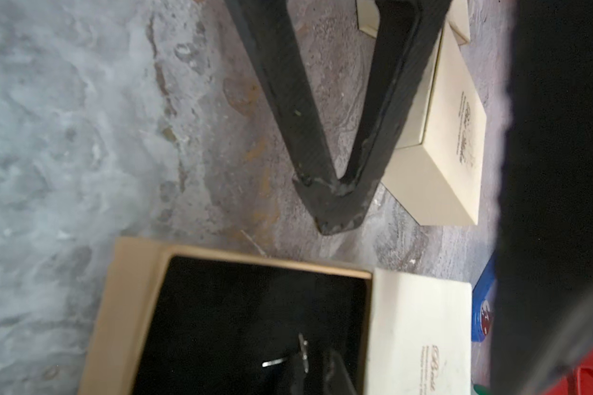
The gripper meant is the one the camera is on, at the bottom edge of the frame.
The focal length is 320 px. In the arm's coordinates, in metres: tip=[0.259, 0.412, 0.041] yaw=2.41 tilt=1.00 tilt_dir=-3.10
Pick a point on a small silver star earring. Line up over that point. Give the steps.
Small silver star earring: pixel (302, 351)
Going straight down, the gripper lands at: (312, 370)
Offset right in the image ≈ -0.006 m
Offset up in the image ≈ 0.007 m
Image right, in the arm's axes = (cos(yaw), sin(yaw)) = (cos(2.41), sin(2.41)) = (-0.744, 0.668)
Image up, in the arm's axes = (-sin(yaw), cos(yaw)) = (-0.668, -0.744)
Move = offset right × image right + offset up × image up = -0.006 × (-0.744, 0.668) + 0.007 × (-0.668, -0.744) = (0.000, -0.009) m
Goal = tip + move = (0.259, 0.412) + (0.000, -0.009) = (0.259, 0.403) m
Distance to move = √(0.000² + (-0.009)²) = 0.009 m
Lined up before moving (within 0.02 m)? 0.009 < 0.02, so yes
